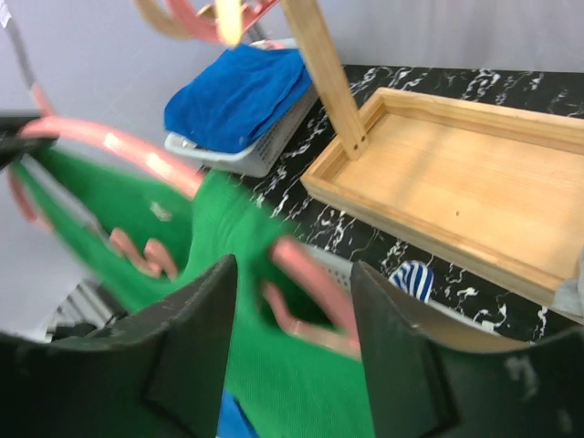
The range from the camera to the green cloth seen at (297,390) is 11.8 inches.
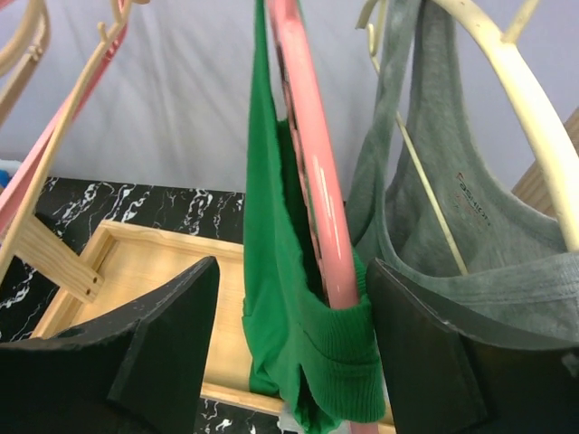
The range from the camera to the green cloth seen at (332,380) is 5.2 inches.
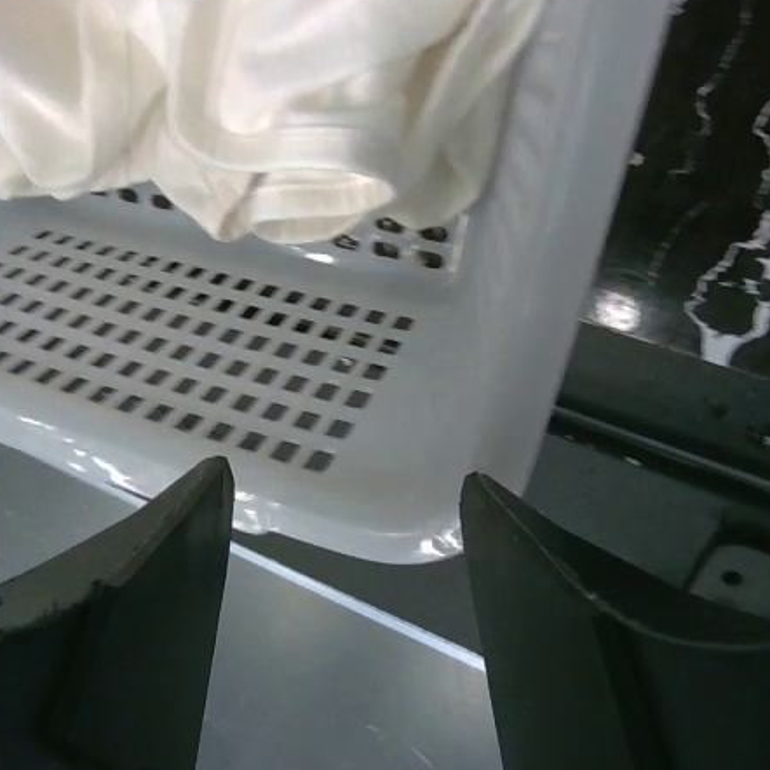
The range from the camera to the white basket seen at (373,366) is 8.3 inches.
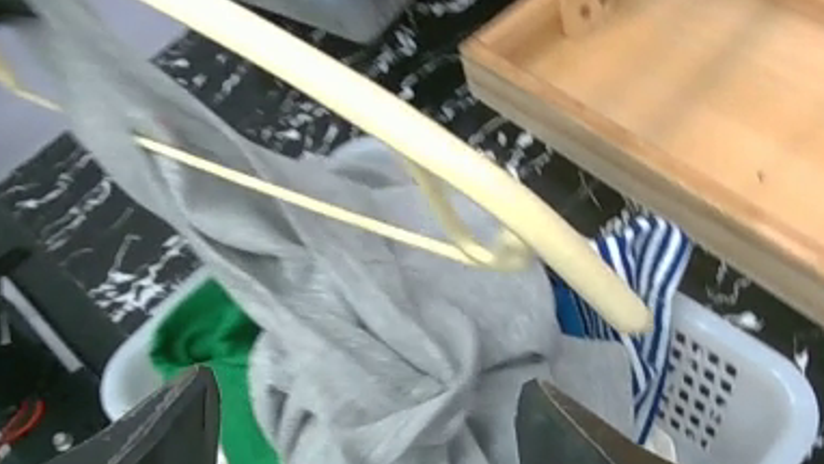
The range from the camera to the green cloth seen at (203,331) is 19.7 inches.
